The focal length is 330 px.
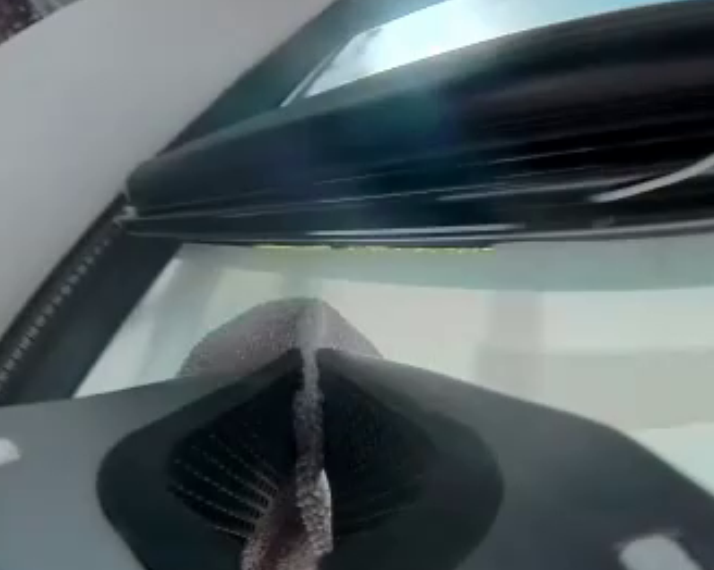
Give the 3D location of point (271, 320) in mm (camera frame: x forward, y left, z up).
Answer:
(123, 32, -14)

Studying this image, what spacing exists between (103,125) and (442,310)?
1.676ft

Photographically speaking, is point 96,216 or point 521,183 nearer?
point 521,183

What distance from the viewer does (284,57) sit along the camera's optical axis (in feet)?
1.927

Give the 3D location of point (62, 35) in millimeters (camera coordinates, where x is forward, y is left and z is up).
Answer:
(270, 431, 334)

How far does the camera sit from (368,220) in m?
0.158

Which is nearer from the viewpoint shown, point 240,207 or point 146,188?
point 240,207

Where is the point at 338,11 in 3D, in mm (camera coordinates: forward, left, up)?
(717, 36, 762)

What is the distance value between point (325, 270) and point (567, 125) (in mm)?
193

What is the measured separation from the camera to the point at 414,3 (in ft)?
2.103

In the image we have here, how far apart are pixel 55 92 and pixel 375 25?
77.8 cm

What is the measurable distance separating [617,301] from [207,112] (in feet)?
1.931

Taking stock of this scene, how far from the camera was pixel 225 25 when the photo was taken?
0.489m

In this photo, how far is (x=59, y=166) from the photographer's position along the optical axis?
1.060 ft

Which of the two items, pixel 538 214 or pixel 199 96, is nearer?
pixel 538 214

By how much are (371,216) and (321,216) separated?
31mm

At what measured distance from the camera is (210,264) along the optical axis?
0.350 m

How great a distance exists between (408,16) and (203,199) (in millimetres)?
754

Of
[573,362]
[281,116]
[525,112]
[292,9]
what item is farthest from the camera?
[292,9]

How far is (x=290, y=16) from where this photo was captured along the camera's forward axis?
62.9cm

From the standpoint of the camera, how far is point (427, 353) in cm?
18.7

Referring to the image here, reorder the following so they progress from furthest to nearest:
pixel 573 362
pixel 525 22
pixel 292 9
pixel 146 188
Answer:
pixel 292 9, pixel 525 22, pixel 146 188, pixel 573 362

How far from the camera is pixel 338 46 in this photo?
2.343 feet
